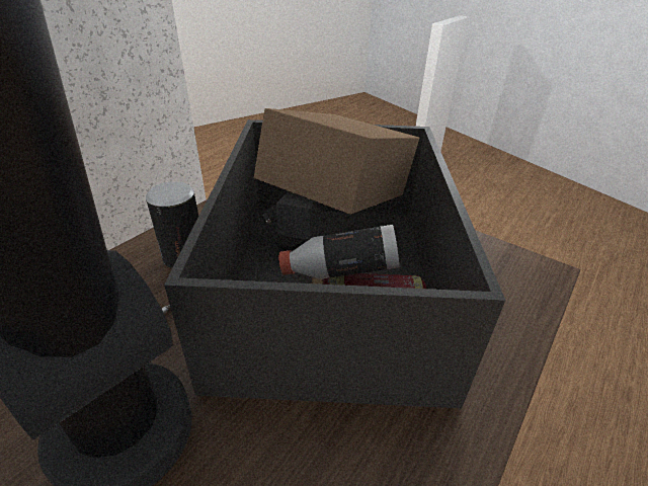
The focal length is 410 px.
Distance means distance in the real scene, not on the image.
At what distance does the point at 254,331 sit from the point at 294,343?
0.041 metres

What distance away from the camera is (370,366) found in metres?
0.423

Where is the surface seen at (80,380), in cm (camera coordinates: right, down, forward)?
(-17.5, 9.8, 29.6)

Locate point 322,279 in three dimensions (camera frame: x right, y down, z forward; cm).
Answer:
(-0.2, 4.7, 52.6)

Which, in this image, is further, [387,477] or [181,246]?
[181,246]

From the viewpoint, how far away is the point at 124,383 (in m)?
0.347

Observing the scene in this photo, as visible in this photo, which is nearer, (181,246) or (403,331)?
(403,331)

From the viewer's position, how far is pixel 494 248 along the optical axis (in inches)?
27.58

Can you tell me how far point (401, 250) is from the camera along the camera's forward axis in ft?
2.246

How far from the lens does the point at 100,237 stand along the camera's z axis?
10.44 inches

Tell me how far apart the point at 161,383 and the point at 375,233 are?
0.288 meters

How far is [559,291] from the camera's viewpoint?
24.42 inches

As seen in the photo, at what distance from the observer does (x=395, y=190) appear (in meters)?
0.592

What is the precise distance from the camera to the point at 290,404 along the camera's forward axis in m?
0.461

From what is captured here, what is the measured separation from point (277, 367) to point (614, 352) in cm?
174.4

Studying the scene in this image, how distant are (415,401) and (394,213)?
39.0 cm

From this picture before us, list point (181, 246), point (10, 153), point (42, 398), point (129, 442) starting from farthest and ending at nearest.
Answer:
point (181, 246)
point (129, 442)
point (42, 398)
point (10, 153)

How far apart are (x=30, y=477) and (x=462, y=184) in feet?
8.821

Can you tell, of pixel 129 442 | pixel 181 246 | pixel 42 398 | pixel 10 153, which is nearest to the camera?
pixel 10 153

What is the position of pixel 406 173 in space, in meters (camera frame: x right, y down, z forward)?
(0.122, -0.102, 0.609)

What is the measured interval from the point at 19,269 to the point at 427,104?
2588mm

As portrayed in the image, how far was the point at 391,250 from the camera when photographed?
48.2 cm

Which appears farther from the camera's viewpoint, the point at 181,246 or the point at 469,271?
the point at 181,246
